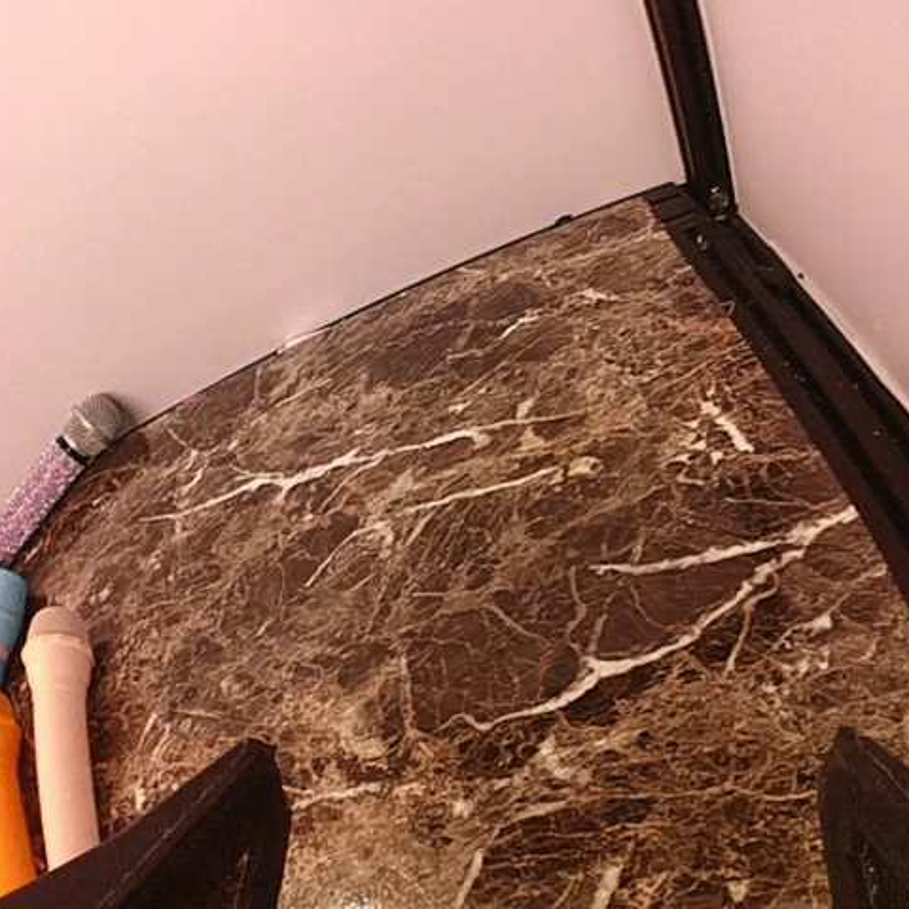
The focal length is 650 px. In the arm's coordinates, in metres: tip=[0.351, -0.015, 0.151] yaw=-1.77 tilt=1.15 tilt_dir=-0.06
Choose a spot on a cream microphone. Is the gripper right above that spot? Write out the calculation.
Cream microphone: pixel (59, 658)
Where the gripper would land: (671, 846)
Offset right in the image ≈ -0.361 m
Offset up in the image ≈ 0.080 m
Image right, in the arm's axes = (cos(yaw), sin(yaw)) = (cos(-1.77), sin(-1.77)) = (-0.198, -0.980)
Image up, in the arm's axes = (-sin(yaw), cos(yaw)) = (0.980, -0.198)
Move = offset right · image right + offset up · image up = -0.361 · (-0.198, -0.980) + 0.080 · (0.980, -0.198) = (0.150, 0.338) m
New position = tip + move = (0.351, -0.015) + (0.150, 0.338) = (0.501, 0.323) m
Distance to move = √(0.150² + 0.338²) = 0.370 m
Lined up (within 0.02 m)? 0.370 ≥ 0.02, so no
